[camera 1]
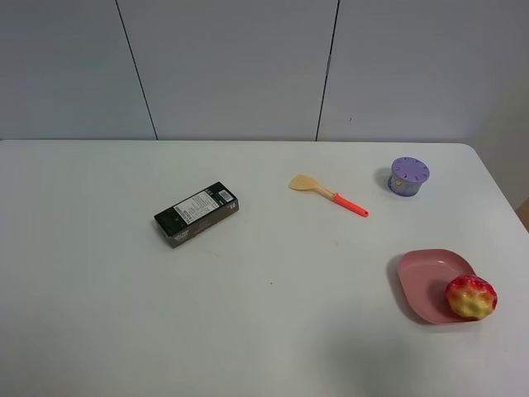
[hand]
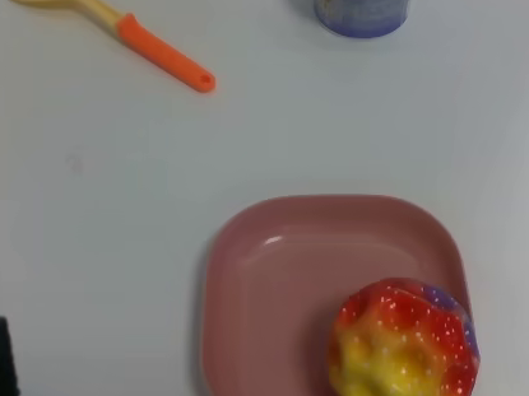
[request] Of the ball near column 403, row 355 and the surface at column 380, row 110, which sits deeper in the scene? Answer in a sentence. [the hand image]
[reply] The surface at column 380, row 110 is further.
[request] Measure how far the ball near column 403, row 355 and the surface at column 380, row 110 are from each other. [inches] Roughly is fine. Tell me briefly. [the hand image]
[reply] Best guess: 8 inches.
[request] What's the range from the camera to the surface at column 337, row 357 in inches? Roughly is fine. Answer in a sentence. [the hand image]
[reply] Its depth is about 13 inches.
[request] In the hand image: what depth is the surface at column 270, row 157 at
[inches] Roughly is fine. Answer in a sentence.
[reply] That's 18 inches.
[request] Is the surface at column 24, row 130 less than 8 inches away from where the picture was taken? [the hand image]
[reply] No
